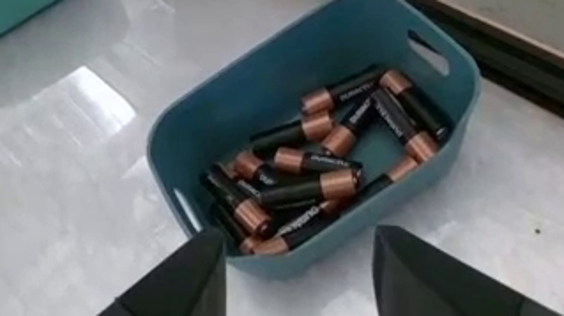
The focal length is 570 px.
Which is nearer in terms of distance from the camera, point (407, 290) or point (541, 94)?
point (407, 290)

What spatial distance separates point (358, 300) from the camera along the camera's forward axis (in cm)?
28.8

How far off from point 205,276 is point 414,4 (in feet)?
1.048

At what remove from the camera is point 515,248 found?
282 millimetres

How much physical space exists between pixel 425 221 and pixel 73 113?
0.261 metres

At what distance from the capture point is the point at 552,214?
0.286 metres

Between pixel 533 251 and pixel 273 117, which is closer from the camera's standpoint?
pixel 533 251

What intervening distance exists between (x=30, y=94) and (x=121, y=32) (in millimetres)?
86

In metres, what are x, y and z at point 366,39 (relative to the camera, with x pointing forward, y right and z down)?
(0.330, 0.048, -0.068)

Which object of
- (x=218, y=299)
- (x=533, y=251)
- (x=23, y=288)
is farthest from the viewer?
(x=23, y=288)

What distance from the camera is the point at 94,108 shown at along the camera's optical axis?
1.340ft

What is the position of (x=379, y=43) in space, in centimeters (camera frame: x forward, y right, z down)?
(32.8, 5.4, -6.5)

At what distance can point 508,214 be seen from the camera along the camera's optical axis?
291 millimetres

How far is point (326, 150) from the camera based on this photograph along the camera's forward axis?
1.059ft

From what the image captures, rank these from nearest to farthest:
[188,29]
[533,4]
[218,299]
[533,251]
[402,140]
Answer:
[218,299] → [533,251] → [402,140] → [188,29] → [533,4]

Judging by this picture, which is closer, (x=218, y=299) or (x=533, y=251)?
(x=218, y=299)

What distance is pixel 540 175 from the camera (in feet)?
0.974

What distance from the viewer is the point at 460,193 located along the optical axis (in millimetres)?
304

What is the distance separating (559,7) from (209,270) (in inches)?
59.93

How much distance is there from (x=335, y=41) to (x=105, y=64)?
19.4 centimetres

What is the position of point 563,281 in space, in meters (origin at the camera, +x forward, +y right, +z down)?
(0.269, 0.128, 0.057)

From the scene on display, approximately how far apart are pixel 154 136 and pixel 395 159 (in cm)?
13.0

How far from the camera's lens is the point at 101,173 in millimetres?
375
